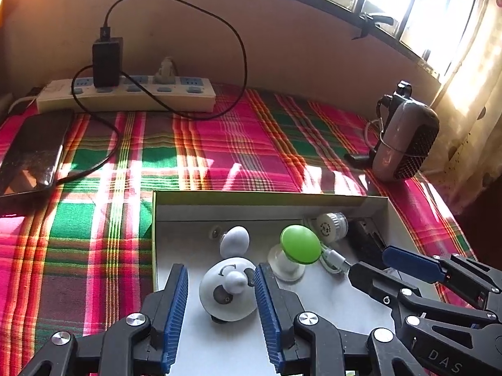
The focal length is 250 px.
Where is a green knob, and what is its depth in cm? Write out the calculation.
Location: (301, 245)
Edge pixels: (284, 228), (316, 260)
Span in pixels = √((316 − 284)² + (260 − 228)²) = 45 px
Physical span ≈ 3.3 cm
Depth = focal length × physical span ÷ span in pixels = 250 × 3.3 ÷ 45 = 18.3 cm
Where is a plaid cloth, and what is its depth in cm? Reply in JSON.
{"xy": [72, 267], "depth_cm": 15.8}
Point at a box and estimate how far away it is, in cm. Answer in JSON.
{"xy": [223, 372], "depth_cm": 13.3}
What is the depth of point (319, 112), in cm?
44.4
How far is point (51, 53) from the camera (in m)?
0.300
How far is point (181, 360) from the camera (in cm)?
13.3
